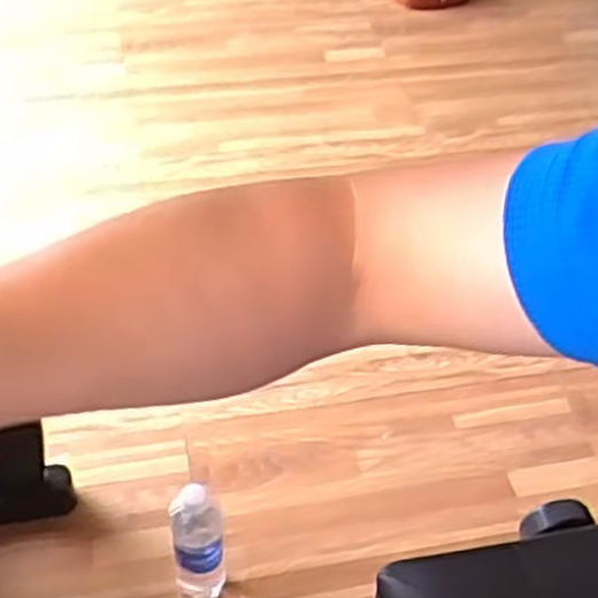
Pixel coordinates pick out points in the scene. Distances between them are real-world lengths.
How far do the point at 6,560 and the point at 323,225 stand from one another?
967mm

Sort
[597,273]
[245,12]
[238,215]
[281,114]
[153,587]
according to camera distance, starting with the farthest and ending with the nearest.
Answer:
[245,12] → [281,114] → [153,587] → [238,215] → [597,273]

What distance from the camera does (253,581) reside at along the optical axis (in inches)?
46.45

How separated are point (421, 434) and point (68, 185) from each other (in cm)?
82.6

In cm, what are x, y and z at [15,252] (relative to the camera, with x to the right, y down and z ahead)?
(-50.9, -8.2, 164.6)

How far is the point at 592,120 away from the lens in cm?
200.7

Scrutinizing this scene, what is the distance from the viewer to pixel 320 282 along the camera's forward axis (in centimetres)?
36.5

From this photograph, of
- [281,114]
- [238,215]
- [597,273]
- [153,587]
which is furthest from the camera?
[281,114]

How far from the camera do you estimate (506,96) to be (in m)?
1.958

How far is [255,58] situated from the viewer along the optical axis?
77.69 inches

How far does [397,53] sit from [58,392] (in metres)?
1.854

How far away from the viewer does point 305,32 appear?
2057mm

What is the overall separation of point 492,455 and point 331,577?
31.8 centimetres

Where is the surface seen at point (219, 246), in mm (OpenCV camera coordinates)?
(-30, -20, 347)

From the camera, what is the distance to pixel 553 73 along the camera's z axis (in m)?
2.027

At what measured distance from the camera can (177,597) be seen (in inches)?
45.40

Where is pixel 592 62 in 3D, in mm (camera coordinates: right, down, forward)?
(661, -529, 2083)

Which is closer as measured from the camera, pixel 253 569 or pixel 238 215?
pixel 238 215

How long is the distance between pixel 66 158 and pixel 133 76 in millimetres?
292

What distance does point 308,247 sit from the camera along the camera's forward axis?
359 millimetres

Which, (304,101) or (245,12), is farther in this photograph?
(245,12)

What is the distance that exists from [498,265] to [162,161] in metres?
1.492

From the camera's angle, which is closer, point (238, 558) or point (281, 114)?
point (238, 558)
